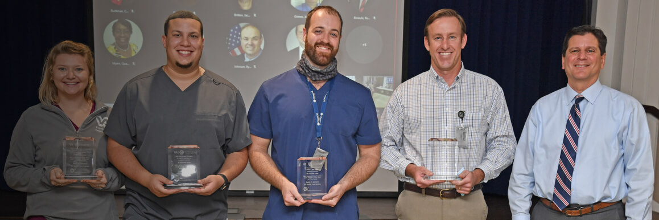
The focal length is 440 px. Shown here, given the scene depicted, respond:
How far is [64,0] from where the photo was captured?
575 cm

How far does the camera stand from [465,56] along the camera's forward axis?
19.4ft

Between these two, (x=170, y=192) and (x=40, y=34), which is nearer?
(x=170, y=192)

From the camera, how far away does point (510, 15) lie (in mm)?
5836

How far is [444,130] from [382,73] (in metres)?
2.97

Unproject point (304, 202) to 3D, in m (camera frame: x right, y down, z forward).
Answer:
(-0.12, 0.44, 2.12)

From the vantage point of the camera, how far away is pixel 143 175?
2207mm

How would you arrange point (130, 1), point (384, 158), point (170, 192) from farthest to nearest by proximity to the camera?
point (130, 1) → point (384, 158) → point (170, 192)

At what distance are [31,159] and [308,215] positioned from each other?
159cm

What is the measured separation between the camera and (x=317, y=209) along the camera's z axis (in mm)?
2260

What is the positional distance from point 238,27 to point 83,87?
305 centimetres

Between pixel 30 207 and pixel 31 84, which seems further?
pixel 31 84

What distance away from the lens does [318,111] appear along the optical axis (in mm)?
2283

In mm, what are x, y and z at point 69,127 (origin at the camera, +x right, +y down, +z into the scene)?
(-1452, 97, 2475)

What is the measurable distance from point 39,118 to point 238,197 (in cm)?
331

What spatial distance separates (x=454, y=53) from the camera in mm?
2617

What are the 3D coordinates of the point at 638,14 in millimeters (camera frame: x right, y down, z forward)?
(3289, -1015, 4727)

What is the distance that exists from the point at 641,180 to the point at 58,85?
10.4ft

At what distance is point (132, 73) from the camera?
550 centimetres

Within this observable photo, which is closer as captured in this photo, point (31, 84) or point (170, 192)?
point (170, 192)

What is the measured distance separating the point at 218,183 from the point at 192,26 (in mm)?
814

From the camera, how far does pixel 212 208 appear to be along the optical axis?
7.70ft

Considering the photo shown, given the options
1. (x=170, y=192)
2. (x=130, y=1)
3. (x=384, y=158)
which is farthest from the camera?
(x=130, y=1)
